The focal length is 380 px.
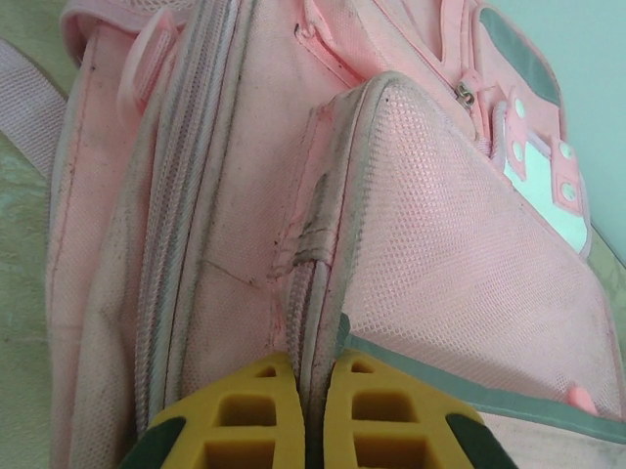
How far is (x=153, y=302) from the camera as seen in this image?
9.6 centimetres

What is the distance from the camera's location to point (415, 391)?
0.071m

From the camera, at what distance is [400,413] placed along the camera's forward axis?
0.071 meters

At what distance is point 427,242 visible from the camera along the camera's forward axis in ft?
0.386

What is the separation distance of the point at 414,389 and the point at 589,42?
1.662ft

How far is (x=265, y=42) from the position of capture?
4.64 inches

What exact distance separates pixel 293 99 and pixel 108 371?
96 mm

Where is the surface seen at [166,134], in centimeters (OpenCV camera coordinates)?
(-3.8, -2.6, 10.2)

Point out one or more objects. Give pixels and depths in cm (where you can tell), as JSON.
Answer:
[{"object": "bag", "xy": [245, 194], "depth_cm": 11.0}, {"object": "mesh pocket", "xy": [460, 283]}]

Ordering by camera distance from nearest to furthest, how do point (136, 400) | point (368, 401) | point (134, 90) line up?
point (368, 401)
point (136, 400)
point (134, 90)

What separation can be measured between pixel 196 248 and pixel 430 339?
0.079 m

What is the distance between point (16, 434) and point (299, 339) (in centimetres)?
10.9

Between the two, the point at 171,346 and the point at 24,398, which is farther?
the point at 24,398

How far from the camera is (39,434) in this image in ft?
0.407

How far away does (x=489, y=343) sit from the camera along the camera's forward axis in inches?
5.62

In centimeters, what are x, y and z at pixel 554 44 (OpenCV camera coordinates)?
(27.8, -21.3, 42.7)

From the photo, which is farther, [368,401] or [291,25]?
[291,25]

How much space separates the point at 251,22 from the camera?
0.113m
